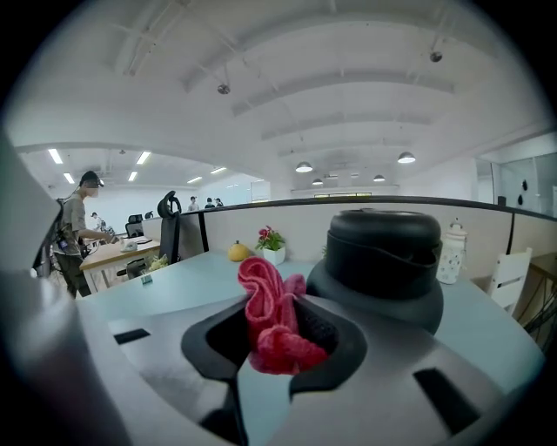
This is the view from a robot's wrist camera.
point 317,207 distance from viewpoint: 48.6 cm
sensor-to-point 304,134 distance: 372.9 cm
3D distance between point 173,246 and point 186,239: 28.0 cm
